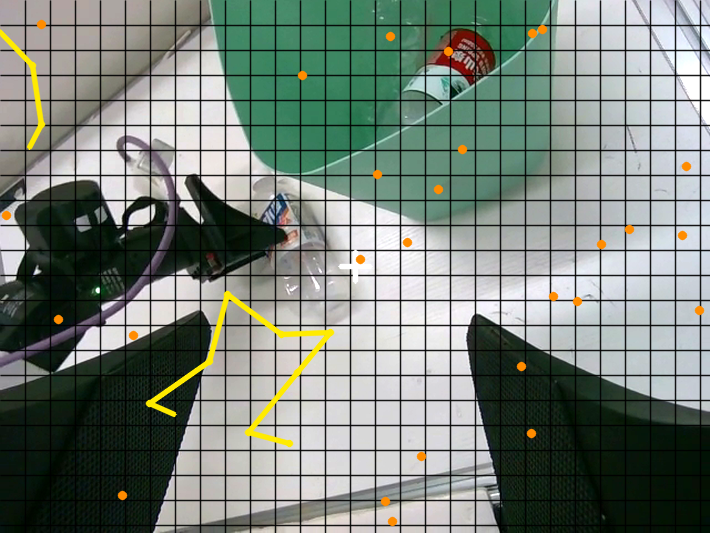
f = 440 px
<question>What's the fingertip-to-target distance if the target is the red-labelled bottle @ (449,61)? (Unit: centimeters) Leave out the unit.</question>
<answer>34.3</answer>
